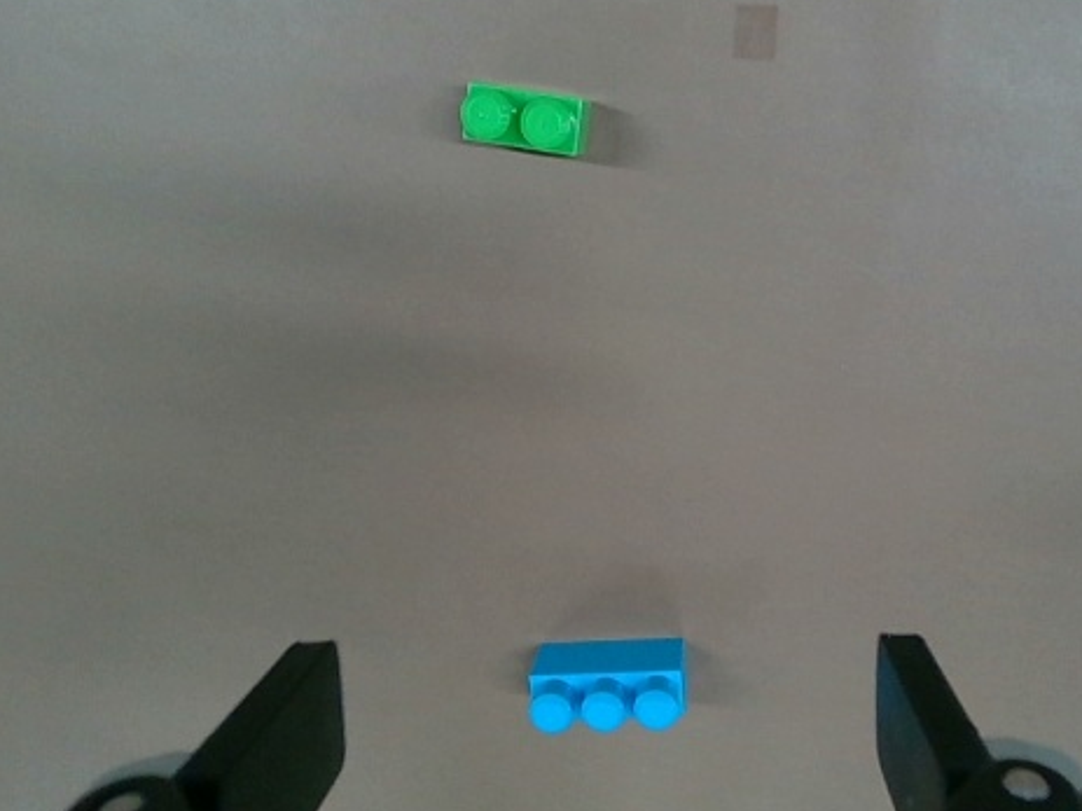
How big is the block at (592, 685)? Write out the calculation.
Physical size ≈ 9.4 cm
Edge pixels: (531, 688), (685, 682)
Size in the image = sqrt((685 - 531)^2 + (688 - 682)^2) = 154 px
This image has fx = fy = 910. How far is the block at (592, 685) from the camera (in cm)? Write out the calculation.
Distance from the camera = focal length * physical size / size in the image = 910 * 9.4 / 154 = 55.5 cm
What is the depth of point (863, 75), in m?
0.509
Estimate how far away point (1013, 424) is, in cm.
54.5
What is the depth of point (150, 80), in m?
0.528
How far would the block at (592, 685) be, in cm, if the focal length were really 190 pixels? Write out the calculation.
Distance from the camera = focal length * physical size / size in the image = 190 * 9.4 / 154 = 11.6 cm
